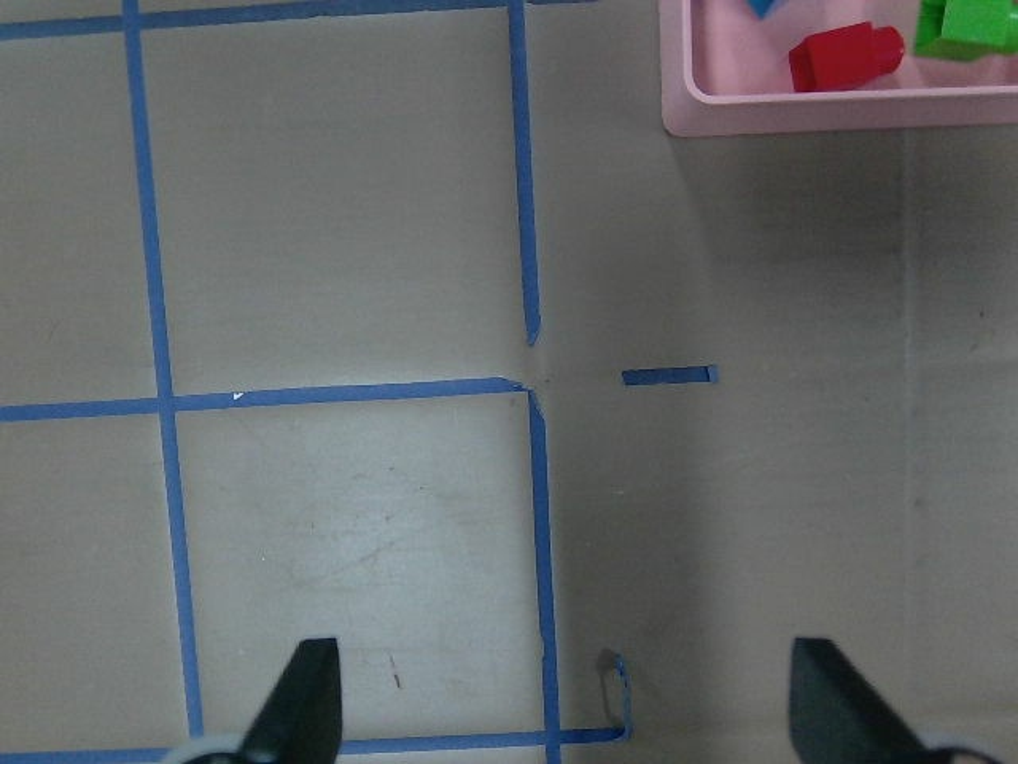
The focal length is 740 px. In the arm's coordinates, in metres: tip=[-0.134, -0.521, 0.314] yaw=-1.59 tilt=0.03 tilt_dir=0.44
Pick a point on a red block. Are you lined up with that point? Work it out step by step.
Red block: pixel (847, 56)
Spot straight below the gripper: (539, 434)
Error right in the image ≈ 0.180 m
Error up in the image ≈ 0.226 m
Image right, in the arm's axes = (cos(yaw), sin(yaw)) = (cos(-1.59), sin(-1.59)) = (-0.019, -1.000)
Image up, in the arm's axes = (-sin(yaw), cos(yaw)) = (1.000, -0.019)
Move = error right × image right + error up × image up = 0.180 × (-0.019, -1.000) + 0.226 × (1.000, -0.019) = (0.223, -0.184) m
New position = tip + move = (-0.134, -0.521) + (0.223, -0.184) = (0.089, -0.705) m
Distance to move = √(0.223² + (-0.184)²) = 0.289 m
Lined up (within 0.02 m)? 0.289 ≥ 0.02, so no
